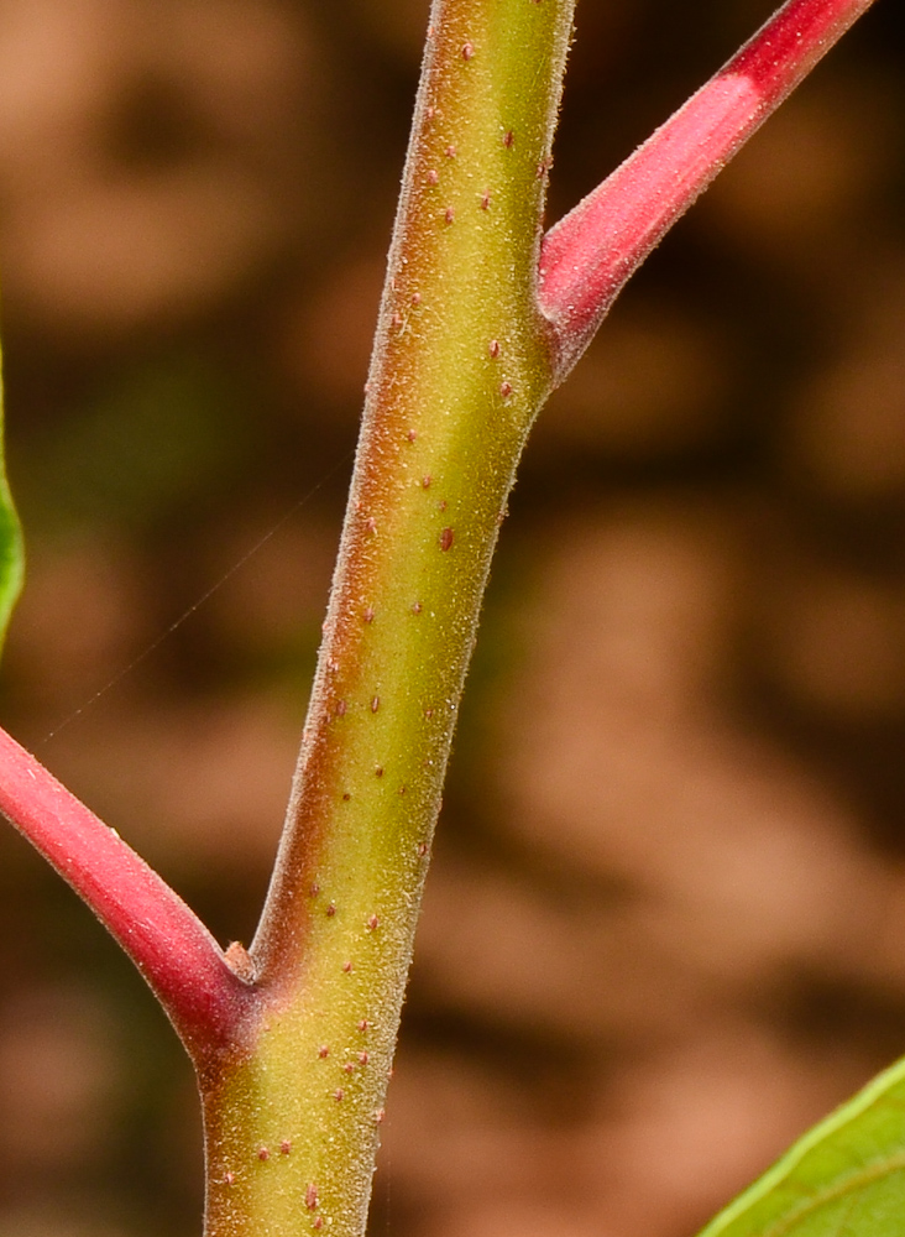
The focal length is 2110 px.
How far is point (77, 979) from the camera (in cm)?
13.0
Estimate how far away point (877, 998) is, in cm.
12.9
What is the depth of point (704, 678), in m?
0.127
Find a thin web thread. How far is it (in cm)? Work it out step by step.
Position in the image: (195, 605)
Edges: (40, 746), (354, 454)
Span in the image = √((354 − 40)² + (746 − 454)²) = 429 px
Physical span ≈ 2.5 cm
Distance = focal length × physical span / span in the image = 2110 × 2.5 / 429 = 12.3 cm
